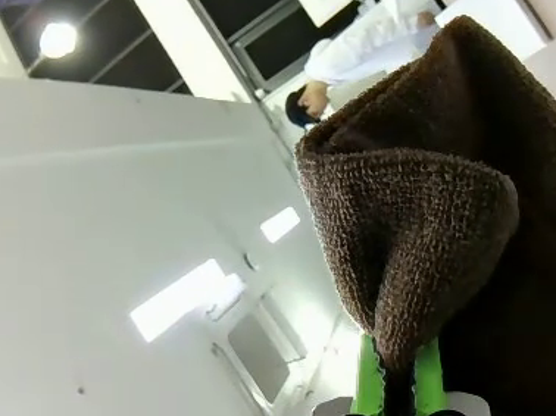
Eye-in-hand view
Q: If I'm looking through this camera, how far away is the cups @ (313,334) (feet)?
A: This photo doesn't show any cups.
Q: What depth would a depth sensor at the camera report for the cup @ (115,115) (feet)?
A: I can't spot any cup.
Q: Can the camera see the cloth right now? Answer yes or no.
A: Yes
